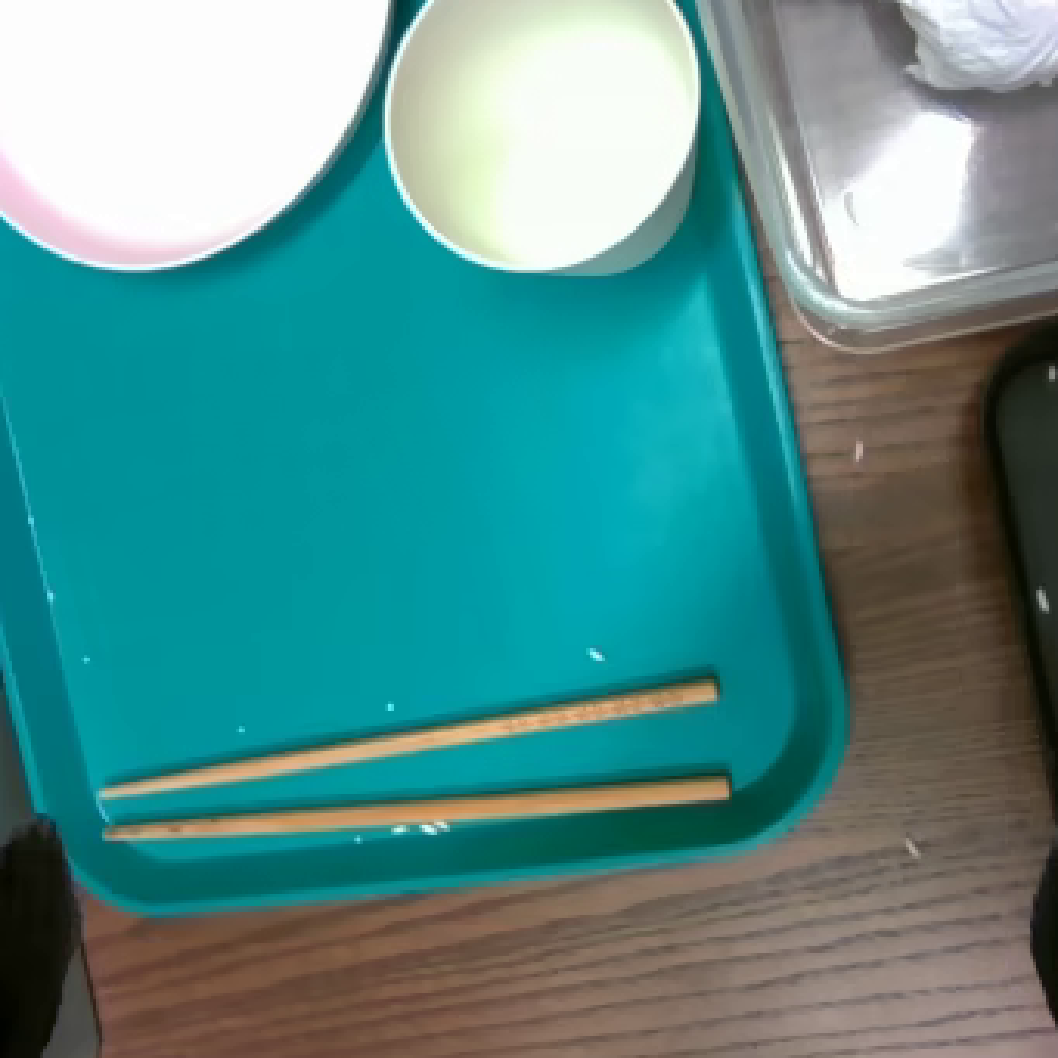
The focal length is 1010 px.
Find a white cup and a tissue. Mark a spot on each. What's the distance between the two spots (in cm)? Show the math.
White cup: pixel (547, 85), depth ≈ 24.1 cm
Tissue: pixel (1003, 7), depth ≈ 24.9 cm
Difference across the image ≈ 11.6 cm
Depth difference = 24.9 - 24.1 = 0.8 cm
Total distance = √(difference across the image² + depth difference²) = √(11.6² + 0.8²) = 11.6 cm
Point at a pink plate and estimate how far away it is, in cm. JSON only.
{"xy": [147, 76], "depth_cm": 35.5}
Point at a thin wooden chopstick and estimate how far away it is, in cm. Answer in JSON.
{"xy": [693, 693], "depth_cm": 32.1}
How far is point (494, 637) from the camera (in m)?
0.342
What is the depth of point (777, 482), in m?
0.306
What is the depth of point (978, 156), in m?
0.288
